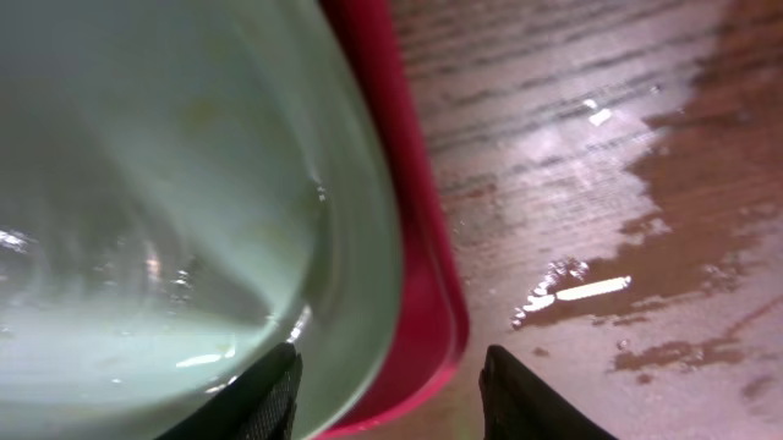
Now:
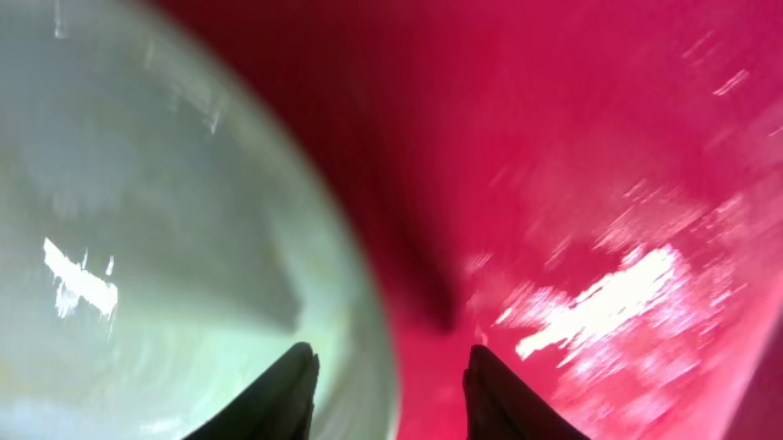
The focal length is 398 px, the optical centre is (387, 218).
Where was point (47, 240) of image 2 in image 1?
out of view
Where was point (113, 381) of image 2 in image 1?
out of view
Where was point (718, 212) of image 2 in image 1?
out of view
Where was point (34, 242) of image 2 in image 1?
out of view
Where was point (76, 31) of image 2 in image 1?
out of view
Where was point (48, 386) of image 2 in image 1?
out of view
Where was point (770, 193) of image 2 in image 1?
out of view
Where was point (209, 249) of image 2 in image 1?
out of view
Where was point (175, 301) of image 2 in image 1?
out of view
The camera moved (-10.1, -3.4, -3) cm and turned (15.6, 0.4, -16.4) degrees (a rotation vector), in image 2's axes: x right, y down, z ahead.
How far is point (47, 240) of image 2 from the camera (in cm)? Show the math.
Match in image 1: out of view, so can't triangulate
Depth by eye ≈ 9.8 cm
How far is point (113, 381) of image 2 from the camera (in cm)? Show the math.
Match in image 1: out of view, so can't triangulate
Depth by eye ≈ 12.0 cm
